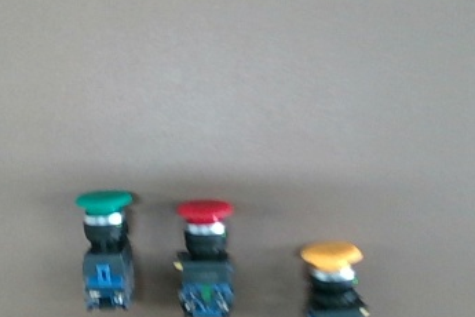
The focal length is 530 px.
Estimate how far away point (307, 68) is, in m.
0.378
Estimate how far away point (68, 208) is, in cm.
39.6
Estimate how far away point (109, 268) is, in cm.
36.1
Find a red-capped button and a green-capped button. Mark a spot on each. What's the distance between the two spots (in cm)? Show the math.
Red-capped button: at (200, 212), depth ~ 36.0 cm
Green-capped button: at (98, 203), depth ~ 35.5 cm
Difference in the image plane ~ 6.8 cm
Depth difference = 36.0 - 35.5 = 0.5 cm
Straight-line distance = sqrt(difference in the image plane**2 + depth difference**2) = sqrt(6.8**2 + 0.5**2) = 6.8 cm
